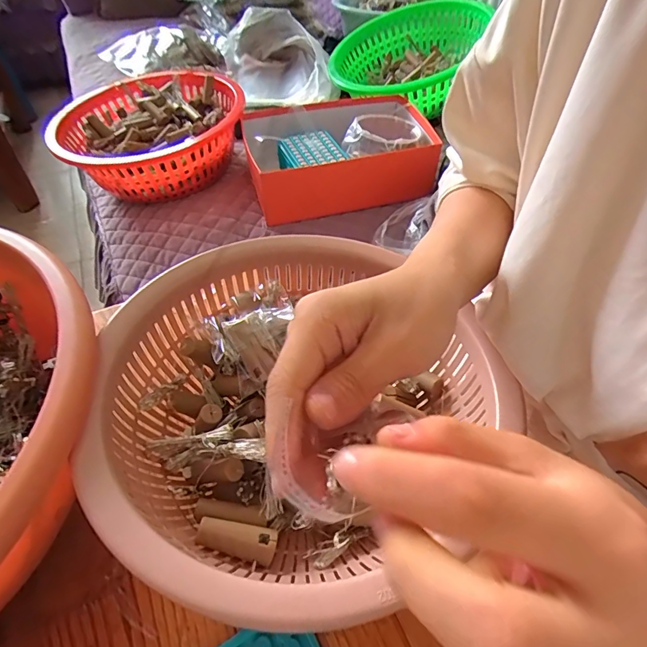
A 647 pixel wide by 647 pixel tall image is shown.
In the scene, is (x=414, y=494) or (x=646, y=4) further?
(x=646, y=4)

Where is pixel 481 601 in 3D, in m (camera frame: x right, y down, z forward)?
(0.032, 0.057, 0.088)

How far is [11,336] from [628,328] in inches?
17.19

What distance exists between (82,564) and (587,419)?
1.160ft

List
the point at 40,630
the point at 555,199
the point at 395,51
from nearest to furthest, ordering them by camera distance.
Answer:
the point at 555,199
the point at 40,630
the point at 395,51

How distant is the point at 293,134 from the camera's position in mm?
757

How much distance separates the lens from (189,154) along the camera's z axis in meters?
0.690

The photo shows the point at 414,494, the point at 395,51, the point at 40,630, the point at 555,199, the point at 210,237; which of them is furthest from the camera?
the point at 395,51

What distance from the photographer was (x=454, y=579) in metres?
0.093

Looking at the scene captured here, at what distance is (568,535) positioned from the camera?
0.097m

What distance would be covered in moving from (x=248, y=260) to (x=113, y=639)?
294mm

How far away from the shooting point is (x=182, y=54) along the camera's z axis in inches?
47.87

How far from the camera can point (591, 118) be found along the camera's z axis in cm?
18.9

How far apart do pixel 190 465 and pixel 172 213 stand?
525 mm

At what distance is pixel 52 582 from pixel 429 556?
0.331 metres

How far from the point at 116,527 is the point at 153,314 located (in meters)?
0.158

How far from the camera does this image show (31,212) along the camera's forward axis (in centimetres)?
144.6

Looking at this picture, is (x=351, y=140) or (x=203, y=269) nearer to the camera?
(x=203, y=269)

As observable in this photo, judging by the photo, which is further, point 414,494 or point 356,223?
point 356,223

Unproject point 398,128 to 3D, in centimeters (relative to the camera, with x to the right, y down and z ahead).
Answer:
(13.0, -33.9, 74.7)

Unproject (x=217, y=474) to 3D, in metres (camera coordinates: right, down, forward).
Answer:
(-0.075, 0.107, 0.304)

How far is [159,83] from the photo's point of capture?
0.812 meters

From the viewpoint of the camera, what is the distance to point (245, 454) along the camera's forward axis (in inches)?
11.54
